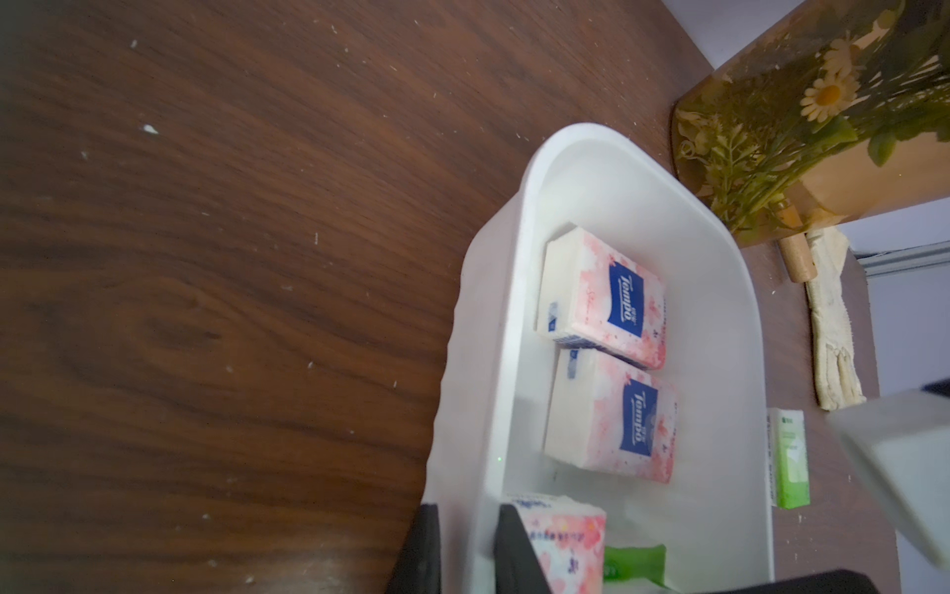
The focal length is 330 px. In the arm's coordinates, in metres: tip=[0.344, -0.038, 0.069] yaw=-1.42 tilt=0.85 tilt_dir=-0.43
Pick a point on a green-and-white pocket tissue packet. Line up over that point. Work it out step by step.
Green-and-white pocket tissue packet: pixel (786, 421)
Spot straight below the gripper: (471, 510)
Gap right in the picture: about 0.314 m
Gap up in the picture: about 0.013 m
Picture right, in the arm's axes = (cos(yaw), sin(yaw)) = (cos(-1.42), sin(-1.42)) = (0.150, -0.989)
Picture up, in the arm's axes = (-sin(yaw), cos(yaw)) = (0.989, 0.150)
Move = gap right * picture right + gap up * picture up = 0.314 * (0.150, -0.989) + 0.013 * (0.989, 0.150) = (0.060, -0.309) m
Target = tip + move = (0.344, -0.038) + (0.060, -0.309) = (0.404, -0.347) m
Distance to move = sqrt(0.060^2 + (-0.309)^2) = 0.315 m
Lined up before moving (within 0.02 m)? 0.315 >= 0.02, so no
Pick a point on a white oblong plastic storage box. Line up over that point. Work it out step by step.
White oblong plastic storage box: pixel (595, 184)
Spot straight below the gripper: (471, 510)
Gap right in the picture: about 0.065 m
Gap up in the picture: about 0.120 m
Picture right, in the arm's axes = (cos(yaw), sin(yaw)) = (cos(-1.42), sin(-1.42)) = (0.150, -0.989)
Picture up, in the arm's axes = (-sin(yaw), cos(yaw)) = (0.989, 0.150)
Move = gap right * picture right + gap up * picture up = 0.065 * (0.150, -0.989) + 0.120 * (0.989, 0.150) = (0.128, -0.046) m
Target = tip + move = (0.344, -0.038) + (0.128, -0.046) = (0.472, -0.084) m
Distance to move = sqrt(0.128^2 + (-0.046)^2) = 0.136 m
Lined up before moving (within 0.02 m)? 0.136 >= 0.02, so no
